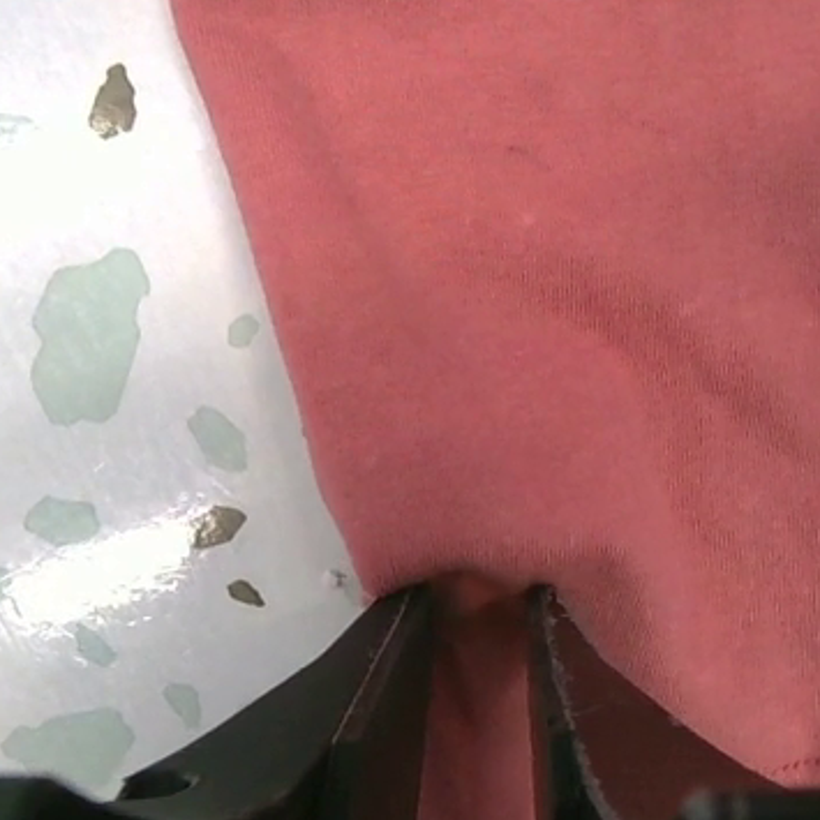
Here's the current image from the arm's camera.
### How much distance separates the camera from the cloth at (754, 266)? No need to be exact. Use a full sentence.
The camera is separated from the cloth by 0.15 m.

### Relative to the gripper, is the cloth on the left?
No

